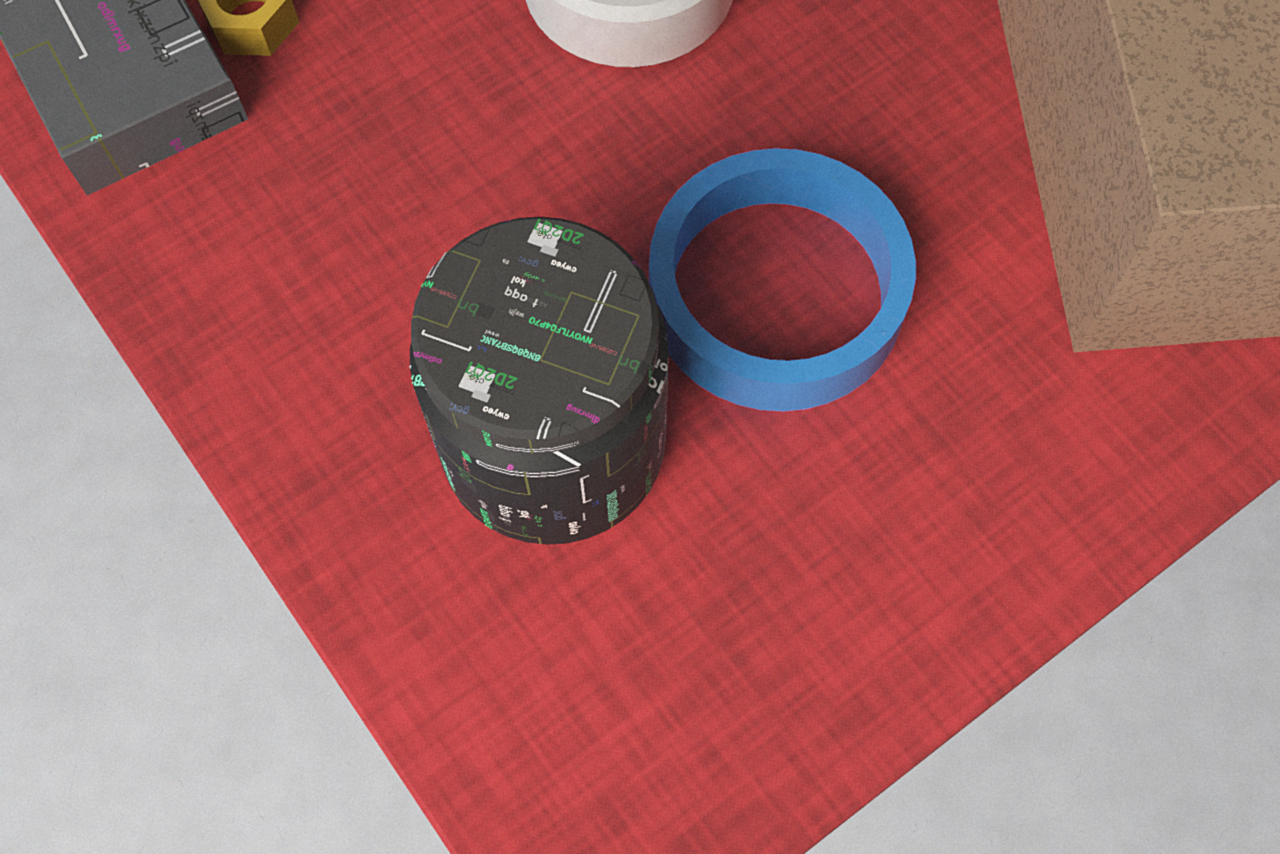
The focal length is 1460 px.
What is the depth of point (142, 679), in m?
1.350
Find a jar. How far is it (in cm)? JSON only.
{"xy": [542, 378], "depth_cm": 41.5}
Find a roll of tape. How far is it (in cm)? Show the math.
Location: (813, 193)
Edges: (782, 149), (782, 410)
Size in the image = 410 - 149 = 261 px
Real size ≈ 9.6 cm
Depth = focal length * real size / size in the image = 1460 * 9.6 / 261 = 53.7 cm
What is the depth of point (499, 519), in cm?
47.5
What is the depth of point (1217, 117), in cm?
44.6
